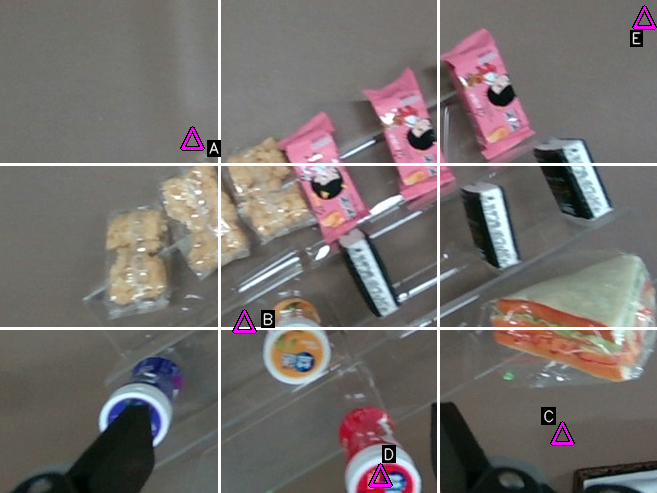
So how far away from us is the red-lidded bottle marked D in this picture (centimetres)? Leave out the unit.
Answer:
35.5
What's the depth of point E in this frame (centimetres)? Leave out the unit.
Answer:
55.2
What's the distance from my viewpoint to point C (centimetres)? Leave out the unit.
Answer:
62.5
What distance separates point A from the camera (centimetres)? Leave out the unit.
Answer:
52.9
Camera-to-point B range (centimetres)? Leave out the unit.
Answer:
56.4
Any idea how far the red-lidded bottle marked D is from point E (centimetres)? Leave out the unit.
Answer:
58.4
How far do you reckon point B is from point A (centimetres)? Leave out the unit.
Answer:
21.8
